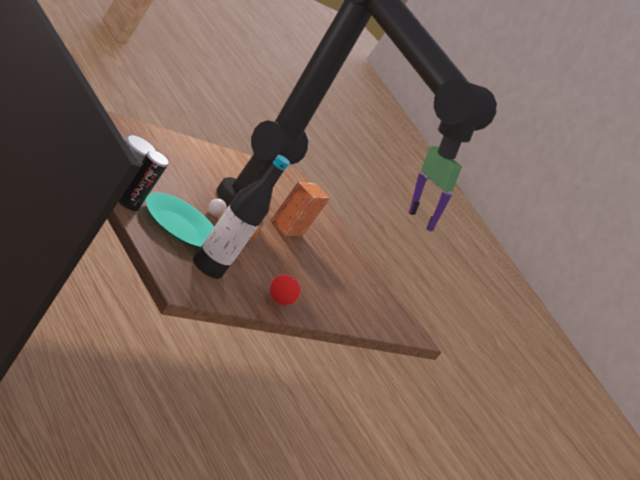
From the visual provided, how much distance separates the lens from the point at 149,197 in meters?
2.563

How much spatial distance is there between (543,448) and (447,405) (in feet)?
1.601

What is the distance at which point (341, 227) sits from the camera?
318.7cm

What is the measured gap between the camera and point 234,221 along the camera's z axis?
242.7 cm

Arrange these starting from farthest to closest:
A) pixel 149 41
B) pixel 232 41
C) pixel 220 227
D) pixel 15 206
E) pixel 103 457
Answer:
pixel 232 41 > pixel 149 41 > pixel 103 457 > pixel 220 227 > pixel 15 206

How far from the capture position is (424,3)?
766.9 cm

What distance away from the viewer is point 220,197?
283.9cm

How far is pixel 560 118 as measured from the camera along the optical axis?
6.298 m

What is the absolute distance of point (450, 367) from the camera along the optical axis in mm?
4582

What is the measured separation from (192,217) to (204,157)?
397 millimetres

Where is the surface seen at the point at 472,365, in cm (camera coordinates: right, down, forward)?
(62.4, 51.3, 473.3)

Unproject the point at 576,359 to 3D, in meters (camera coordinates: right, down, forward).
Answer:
(1.234, 0.575, 5.566)

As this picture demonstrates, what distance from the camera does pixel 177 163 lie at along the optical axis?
9.398ft

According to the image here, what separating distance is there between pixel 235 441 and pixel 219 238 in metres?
0.992

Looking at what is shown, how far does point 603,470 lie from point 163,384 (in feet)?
7.151

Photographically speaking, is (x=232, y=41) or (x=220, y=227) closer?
(x=220, y=227)

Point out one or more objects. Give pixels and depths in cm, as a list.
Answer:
- can [144, 181]: 246.6 cm
- box [300, 209]: 287.8 cm

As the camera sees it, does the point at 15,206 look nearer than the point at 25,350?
Yes
